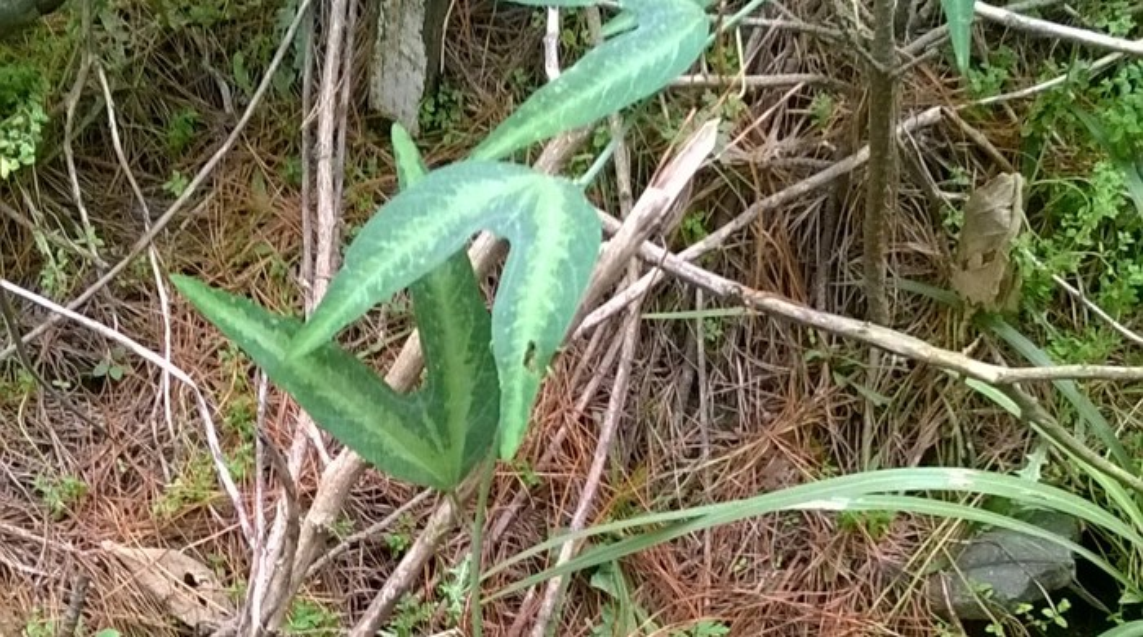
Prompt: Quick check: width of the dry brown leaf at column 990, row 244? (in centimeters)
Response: 2.1

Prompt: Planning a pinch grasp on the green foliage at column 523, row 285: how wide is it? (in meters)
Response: 0.076

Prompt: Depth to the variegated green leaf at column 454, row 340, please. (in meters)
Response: 0.501

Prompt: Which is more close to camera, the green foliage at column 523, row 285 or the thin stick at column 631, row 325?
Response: green foliage

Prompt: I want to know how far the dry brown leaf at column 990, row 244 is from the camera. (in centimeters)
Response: 71.5

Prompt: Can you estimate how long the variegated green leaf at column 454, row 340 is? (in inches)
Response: 4.0

